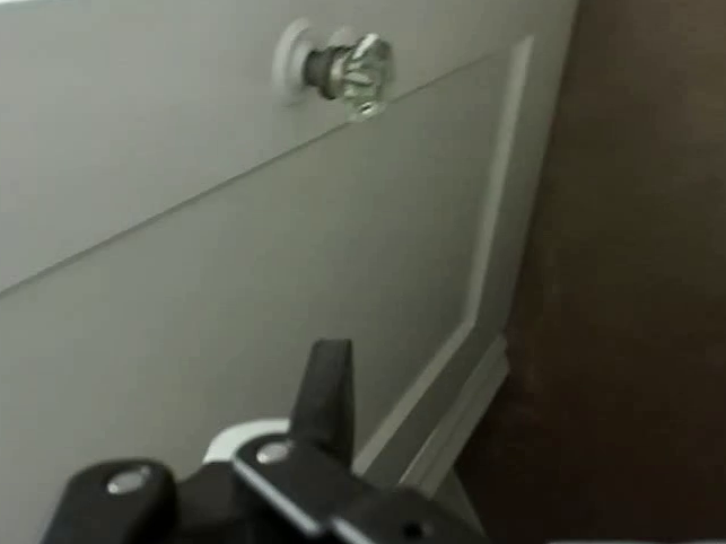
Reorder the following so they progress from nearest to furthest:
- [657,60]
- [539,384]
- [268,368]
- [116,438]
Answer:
[116,438] → [268,368] → [657,60] → [539,384]

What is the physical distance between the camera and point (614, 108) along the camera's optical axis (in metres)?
1.331

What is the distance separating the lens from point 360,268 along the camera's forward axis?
31.58 inches

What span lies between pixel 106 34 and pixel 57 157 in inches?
2.40

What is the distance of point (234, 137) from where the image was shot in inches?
20.24

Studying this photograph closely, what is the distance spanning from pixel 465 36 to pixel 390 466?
0.563m

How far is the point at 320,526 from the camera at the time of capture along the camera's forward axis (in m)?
0.096

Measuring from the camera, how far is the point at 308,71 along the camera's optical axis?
1.777ft

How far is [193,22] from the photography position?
1.446 ft

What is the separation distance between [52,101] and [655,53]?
3.647 ft

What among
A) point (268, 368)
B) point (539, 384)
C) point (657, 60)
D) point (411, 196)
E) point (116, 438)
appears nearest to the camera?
point (116, 438)

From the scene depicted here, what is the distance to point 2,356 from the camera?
1.322 feet

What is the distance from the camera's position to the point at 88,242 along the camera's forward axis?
42.7cm

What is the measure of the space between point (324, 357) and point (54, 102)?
10.84 inches

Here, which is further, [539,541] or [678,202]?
[539,541]

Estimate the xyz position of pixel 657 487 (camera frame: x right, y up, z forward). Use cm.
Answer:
(57.1, -41.7, 157.4)

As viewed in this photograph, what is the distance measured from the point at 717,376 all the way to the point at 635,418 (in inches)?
7.02

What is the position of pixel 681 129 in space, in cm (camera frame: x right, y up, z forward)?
(51.1, 23.0, 129.5)

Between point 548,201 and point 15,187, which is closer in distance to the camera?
point 15,187

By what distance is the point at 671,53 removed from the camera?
126.2 cm

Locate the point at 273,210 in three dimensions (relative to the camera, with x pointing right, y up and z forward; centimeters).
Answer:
(-6.3, 4.4, 59.7)

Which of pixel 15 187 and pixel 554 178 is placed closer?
pixel 15 187

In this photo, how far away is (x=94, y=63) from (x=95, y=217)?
0.258ft
